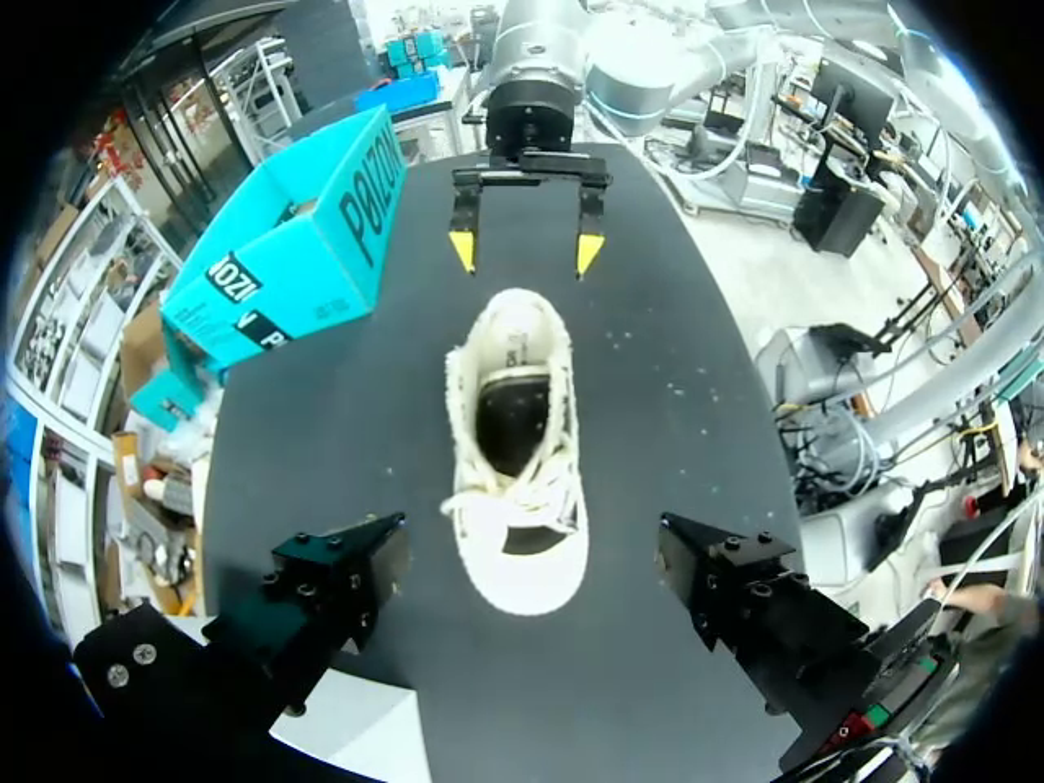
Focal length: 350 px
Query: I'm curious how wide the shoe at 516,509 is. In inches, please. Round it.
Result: 3 inches.
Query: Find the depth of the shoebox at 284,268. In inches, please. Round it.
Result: 10 inches.
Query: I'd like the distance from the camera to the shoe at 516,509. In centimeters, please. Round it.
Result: 19 centimeters.
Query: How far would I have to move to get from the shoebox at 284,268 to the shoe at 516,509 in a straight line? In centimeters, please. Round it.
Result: 32 centimeters.
